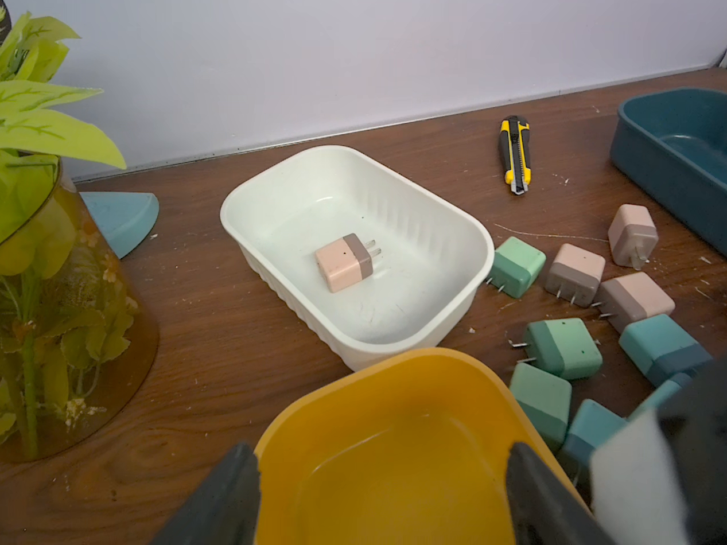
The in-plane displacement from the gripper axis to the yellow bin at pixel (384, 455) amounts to 0.2 inches right and 6.5 inches down.
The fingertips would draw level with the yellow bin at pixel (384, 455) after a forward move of 4.5 inches.
